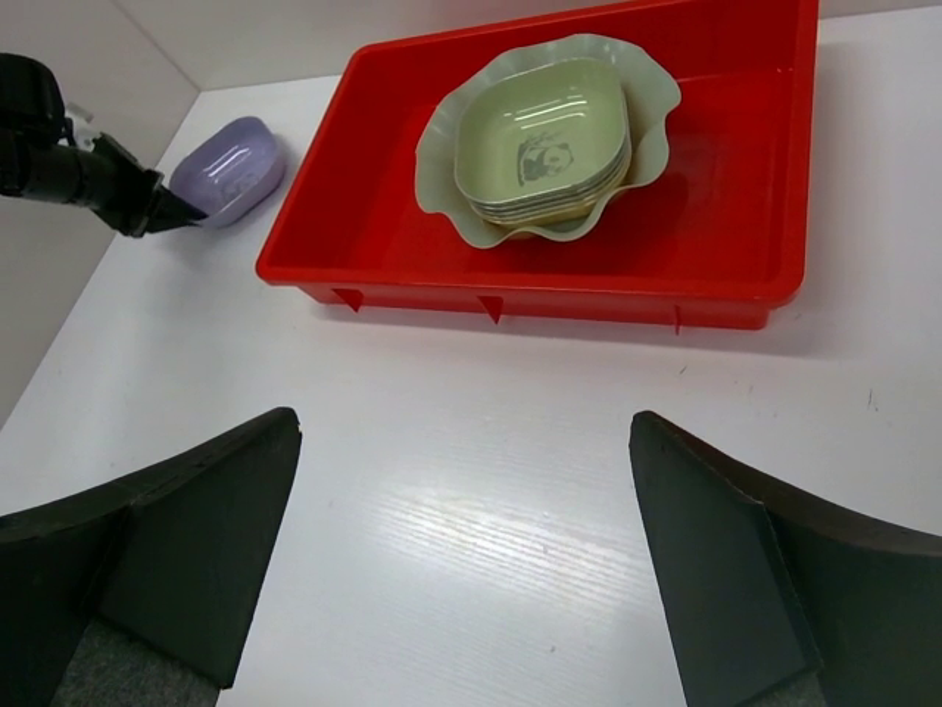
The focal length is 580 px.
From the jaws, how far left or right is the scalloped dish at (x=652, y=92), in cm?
Right 13.8 cm.

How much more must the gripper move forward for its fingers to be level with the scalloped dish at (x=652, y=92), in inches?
14.7 in.

